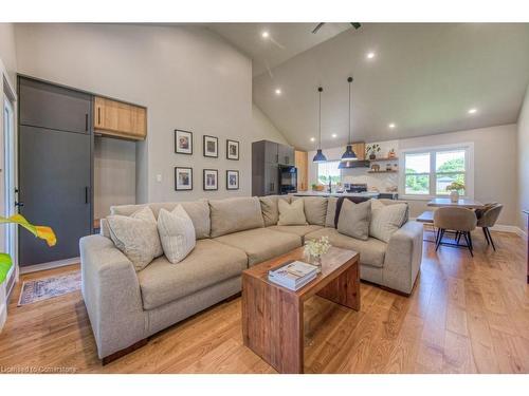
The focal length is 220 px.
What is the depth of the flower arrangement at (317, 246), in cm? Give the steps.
Opposite edges: (303, 246), (330, 246)
Real size ~ 19.8 cm
Apparent size = 330 - 303 = 27 px
Distance = focal length * real size / apparent size = 220 * 19.8 / 27 = 161.3 cm
